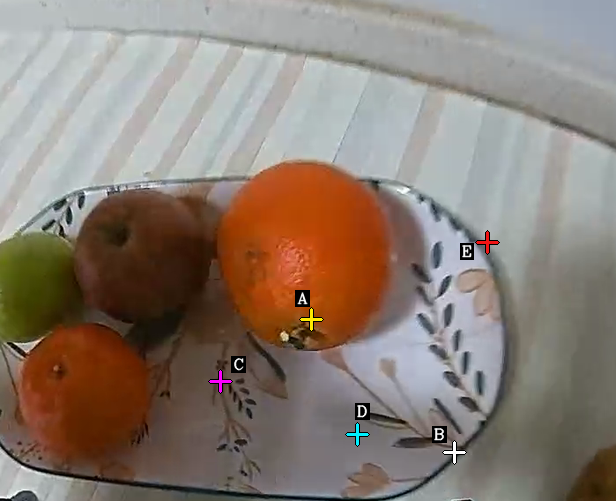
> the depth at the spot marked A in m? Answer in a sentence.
The z-distance from the camera to the spot marked A is 0.209 m.
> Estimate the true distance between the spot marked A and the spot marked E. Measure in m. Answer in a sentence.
A string stretched from the spot marked A to the spot marked E would measure 0.132 m.
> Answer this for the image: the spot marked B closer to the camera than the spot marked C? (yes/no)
Yes.
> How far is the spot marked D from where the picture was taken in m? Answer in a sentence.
The spot marked D appears at a camera distance of 0.239 m.
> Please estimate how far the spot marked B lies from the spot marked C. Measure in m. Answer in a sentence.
The segment joining the spot marked B and the spot marked C has a length of 0.116 m.
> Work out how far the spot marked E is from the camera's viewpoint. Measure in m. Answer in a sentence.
Looking through the camera, the spot marked E is about 0.292 m away.
